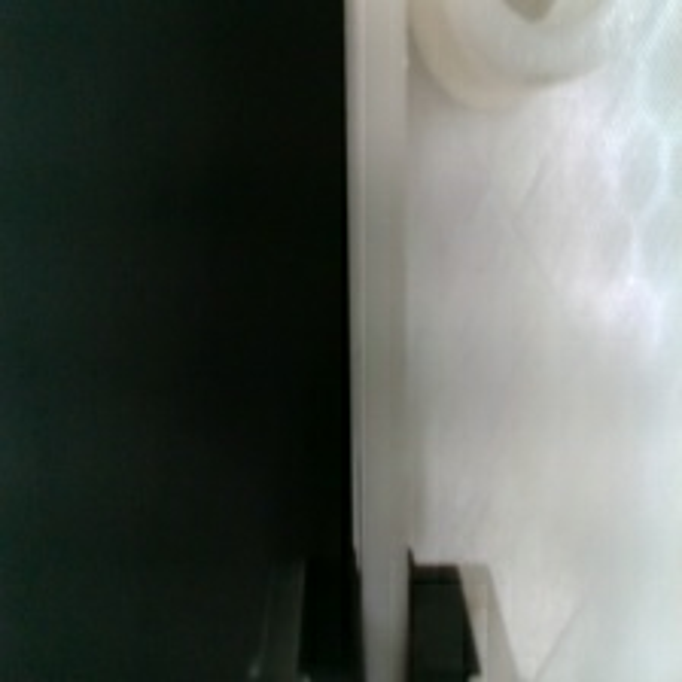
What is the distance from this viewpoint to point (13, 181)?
4.36 inches
